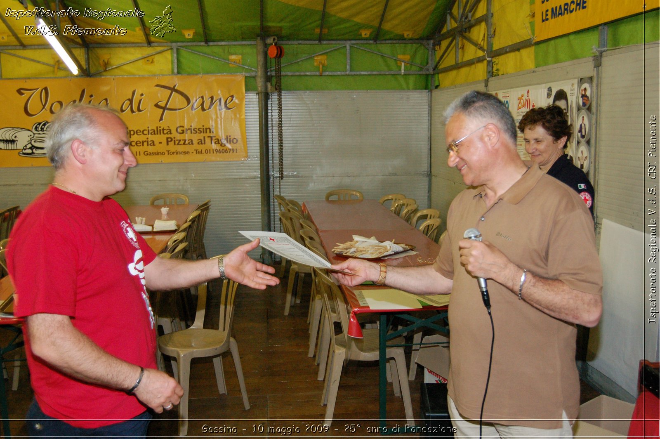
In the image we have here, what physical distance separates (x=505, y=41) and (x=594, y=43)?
5.49ft

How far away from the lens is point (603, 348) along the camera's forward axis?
3.78 metres

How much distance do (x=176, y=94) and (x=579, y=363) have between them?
20.6 feet

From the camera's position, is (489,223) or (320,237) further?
(320,237)

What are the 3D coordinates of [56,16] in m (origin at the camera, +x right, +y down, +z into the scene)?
(-3.52, -2.62, 6.68)

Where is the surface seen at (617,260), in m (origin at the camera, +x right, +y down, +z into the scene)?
(1.94, 0.27, 3.50)

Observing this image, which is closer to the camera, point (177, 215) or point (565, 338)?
point (565, 338)

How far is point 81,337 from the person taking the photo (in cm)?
159

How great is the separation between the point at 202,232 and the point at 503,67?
4.00 meters

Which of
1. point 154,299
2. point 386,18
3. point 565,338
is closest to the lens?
point 565,338

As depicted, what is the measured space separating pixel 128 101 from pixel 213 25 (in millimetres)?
1696

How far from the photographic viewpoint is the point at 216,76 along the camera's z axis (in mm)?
7660

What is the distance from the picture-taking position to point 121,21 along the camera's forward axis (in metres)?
7.06

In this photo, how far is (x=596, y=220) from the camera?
154 inches

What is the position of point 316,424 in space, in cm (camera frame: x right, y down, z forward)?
(-9, 138, 349)

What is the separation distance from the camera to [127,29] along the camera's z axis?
720 cm

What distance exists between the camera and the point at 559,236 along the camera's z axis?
1556mm

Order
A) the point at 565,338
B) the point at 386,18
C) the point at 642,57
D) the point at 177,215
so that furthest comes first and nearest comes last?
the point at 386,18
the point at 177,215
the point at 642,57
the point at 565,338

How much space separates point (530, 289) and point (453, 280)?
487mm

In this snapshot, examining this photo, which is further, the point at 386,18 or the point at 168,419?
the point at 386,18

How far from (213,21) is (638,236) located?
5917 millimetres

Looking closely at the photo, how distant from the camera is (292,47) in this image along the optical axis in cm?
776

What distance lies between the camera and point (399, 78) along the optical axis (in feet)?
26.3
